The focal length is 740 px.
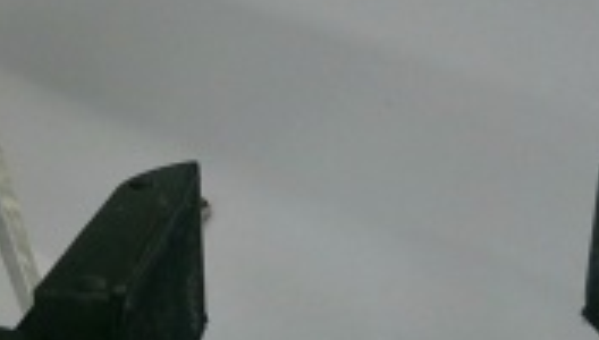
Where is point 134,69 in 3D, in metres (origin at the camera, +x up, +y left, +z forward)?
(0.033, 0.054, 0.248)

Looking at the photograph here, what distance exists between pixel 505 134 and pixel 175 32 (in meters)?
0.118

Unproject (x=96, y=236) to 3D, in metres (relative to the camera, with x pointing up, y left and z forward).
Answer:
(-0.007, 0.022, 0.081)

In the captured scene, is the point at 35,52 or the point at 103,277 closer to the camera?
the point at 103,277

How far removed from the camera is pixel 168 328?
0.083 meters

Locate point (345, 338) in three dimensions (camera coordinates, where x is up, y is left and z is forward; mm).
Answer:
(-41, -11, 178)

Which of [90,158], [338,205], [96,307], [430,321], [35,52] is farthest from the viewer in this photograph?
[35,52]

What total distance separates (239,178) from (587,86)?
108 mm

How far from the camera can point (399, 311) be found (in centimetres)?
18.1

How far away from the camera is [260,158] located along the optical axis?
217 mm

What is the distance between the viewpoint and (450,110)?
22.0cm

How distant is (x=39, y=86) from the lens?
0.248 metres

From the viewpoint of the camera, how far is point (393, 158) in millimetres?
212

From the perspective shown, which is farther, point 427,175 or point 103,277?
point 427,175

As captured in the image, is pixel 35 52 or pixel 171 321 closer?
pixel 171 321

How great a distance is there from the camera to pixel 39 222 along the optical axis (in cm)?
21.2

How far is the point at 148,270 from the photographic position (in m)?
0.076

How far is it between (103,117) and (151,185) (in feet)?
0.489

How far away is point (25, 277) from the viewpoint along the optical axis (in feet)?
0.657

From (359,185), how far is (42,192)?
0.092m

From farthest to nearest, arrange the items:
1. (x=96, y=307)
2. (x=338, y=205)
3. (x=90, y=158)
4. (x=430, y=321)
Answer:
(x=90, y=158), (x=338, y=205), (x=430, y=321), (x=96, y=307)

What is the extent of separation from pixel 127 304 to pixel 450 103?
167 millimetres
